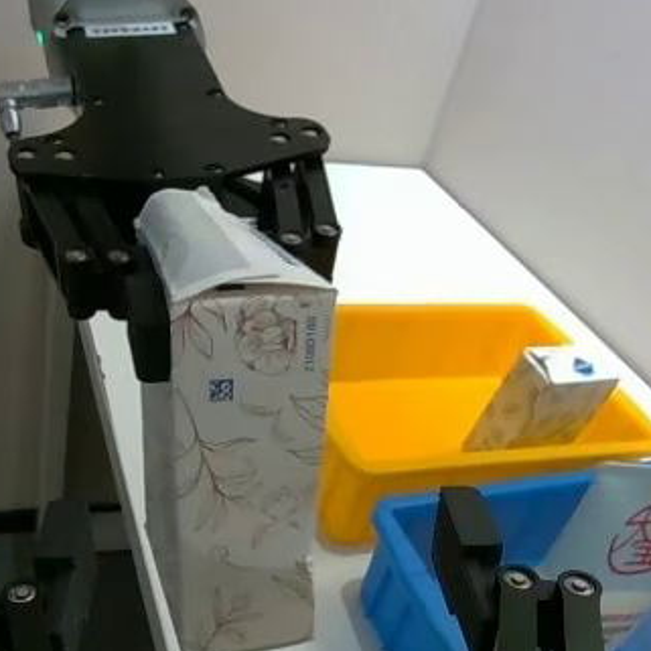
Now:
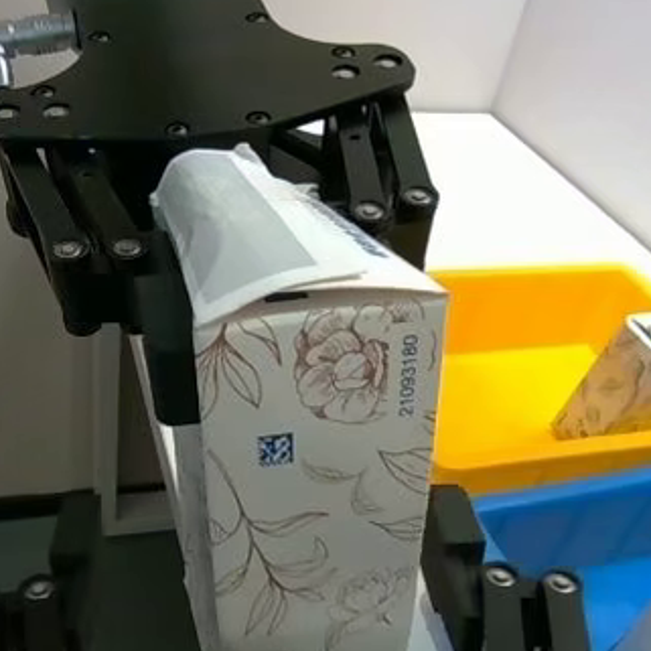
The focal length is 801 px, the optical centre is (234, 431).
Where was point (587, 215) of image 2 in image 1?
[501, 261]
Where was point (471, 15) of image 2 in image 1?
[404, 77]
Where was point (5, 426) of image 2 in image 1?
out of view
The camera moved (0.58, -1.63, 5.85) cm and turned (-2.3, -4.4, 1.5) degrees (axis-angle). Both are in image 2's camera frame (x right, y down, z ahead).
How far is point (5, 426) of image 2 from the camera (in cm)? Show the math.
Match in image 1: out of view, so can't triangulate
Depth ~ 123.5 cm
